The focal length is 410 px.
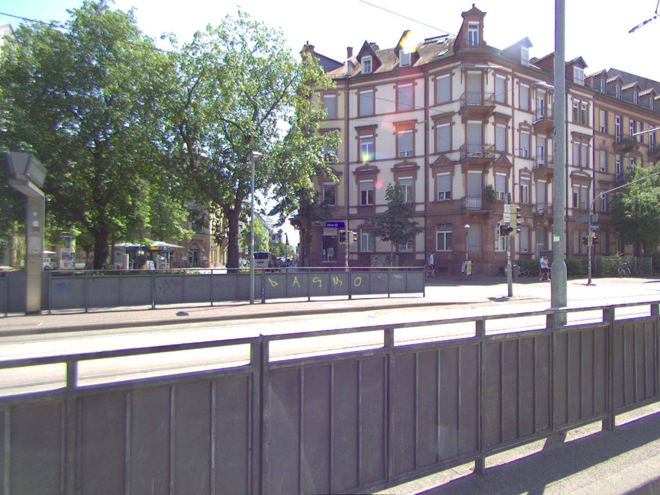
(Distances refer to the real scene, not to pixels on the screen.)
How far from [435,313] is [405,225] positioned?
60.7ft

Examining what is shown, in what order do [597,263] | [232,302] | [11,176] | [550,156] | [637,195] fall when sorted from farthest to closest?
[637,195]
[597,263]
[232,302]
[11,176]
[550,156]

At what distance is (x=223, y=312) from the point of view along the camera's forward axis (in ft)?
31.3

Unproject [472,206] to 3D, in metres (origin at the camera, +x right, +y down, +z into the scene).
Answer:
(10.71, -2.98, 29.79)

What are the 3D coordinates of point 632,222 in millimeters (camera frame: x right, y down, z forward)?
(25331, -2044, 32345)

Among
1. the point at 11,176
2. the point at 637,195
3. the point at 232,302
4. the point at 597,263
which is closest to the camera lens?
the point at 11,176

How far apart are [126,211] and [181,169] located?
10.3 feet

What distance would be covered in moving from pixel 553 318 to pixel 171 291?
953 centimetres

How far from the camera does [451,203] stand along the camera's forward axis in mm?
29972

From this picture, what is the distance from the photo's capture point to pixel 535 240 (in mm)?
32625

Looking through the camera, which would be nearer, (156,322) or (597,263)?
(156,322)

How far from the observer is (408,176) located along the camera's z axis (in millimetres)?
32330

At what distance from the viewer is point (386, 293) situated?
13614 mm

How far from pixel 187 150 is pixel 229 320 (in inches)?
493

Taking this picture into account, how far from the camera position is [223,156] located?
22.8m

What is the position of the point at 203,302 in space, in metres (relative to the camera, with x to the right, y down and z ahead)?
(-3.48, 1.47, 11.52)

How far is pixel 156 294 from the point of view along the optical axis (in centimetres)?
1070

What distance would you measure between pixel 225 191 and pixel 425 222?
50.7ft

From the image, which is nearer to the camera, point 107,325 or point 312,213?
point 107,325

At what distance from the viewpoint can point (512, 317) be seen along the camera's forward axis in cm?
931

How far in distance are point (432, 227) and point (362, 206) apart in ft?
20.5

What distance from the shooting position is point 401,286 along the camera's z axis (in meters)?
13.8

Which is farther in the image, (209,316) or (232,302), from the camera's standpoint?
(232,302)
